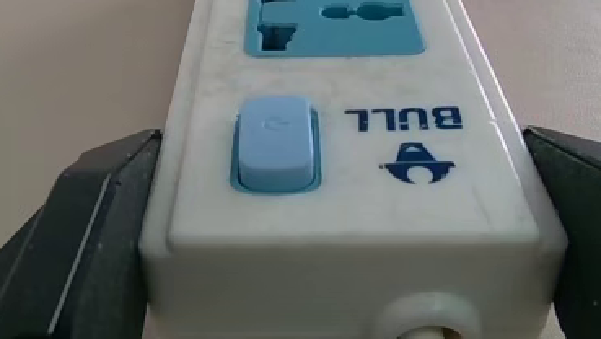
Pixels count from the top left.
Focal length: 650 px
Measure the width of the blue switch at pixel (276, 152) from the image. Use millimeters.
12 millimeters
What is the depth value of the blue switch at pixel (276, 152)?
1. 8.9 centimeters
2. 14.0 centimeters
1
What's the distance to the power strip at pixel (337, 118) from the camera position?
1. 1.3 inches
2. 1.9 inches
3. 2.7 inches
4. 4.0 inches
4
